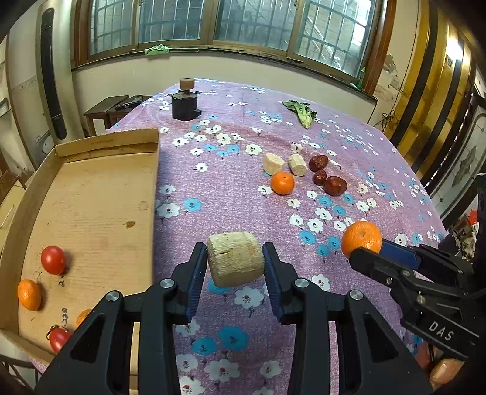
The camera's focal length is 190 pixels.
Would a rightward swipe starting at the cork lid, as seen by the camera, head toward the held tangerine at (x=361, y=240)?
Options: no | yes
yes
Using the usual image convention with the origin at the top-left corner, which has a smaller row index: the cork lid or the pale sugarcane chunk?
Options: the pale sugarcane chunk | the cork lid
the cork lid
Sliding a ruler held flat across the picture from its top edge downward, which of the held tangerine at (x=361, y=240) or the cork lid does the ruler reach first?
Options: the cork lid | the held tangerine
the cork lid
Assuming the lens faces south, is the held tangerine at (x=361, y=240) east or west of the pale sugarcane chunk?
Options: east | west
west
